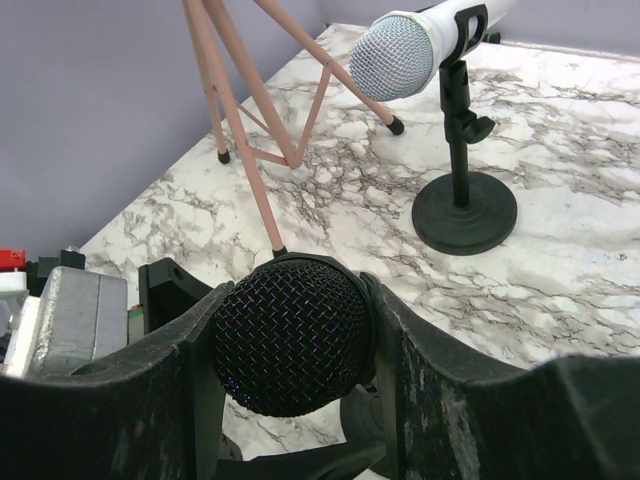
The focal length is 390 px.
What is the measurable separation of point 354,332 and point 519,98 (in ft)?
1.794

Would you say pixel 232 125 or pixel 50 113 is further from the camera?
pixel 50 113

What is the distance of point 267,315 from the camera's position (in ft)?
0.363

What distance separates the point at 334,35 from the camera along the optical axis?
78.7 centimetres

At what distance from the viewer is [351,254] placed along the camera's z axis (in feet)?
1.537

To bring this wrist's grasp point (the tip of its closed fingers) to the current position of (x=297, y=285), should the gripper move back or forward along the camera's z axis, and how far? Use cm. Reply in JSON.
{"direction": "back", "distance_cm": 3.8}

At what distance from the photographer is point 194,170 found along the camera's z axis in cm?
67.2

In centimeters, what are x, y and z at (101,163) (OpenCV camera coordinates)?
(-37.2, -13.3, 65.2)

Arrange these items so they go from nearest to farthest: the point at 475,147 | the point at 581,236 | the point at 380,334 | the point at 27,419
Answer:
the point at 27,419
the point at 380,334
the point at 581,236
the point at 475,147

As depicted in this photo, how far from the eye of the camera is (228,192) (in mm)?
608

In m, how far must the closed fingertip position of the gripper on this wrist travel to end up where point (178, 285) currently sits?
0.093

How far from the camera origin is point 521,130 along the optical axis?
493mm

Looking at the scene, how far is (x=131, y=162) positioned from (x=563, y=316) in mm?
680

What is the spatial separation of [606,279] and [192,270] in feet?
1.564

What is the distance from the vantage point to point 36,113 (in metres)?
0.563

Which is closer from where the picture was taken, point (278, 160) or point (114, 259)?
point (278, 160)

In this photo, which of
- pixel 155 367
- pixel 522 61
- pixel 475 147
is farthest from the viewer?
pixel 522 61

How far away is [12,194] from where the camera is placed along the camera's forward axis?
58.5cm

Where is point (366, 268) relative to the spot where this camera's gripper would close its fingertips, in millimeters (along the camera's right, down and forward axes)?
(56, 10, 301)

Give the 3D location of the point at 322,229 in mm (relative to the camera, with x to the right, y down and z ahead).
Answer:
(-1, -17, 505)

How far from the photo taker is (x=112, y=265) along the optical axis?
1.962 feet

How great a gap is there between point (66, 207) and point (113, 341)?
0.590 metres

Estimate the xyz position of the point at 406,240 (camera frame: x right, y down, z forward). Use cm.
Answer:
(9.6, -0.3, 45.4)

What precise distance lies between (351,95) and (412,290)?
1.249 feet

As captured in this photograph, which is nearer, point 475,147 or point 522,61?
point 475,147

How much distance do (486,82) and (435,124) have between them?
105mm

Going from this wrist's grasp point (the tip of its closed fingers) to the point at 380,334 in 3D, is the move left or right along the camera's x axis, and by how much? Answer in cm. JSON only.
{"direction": "right", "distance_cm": 2.2}
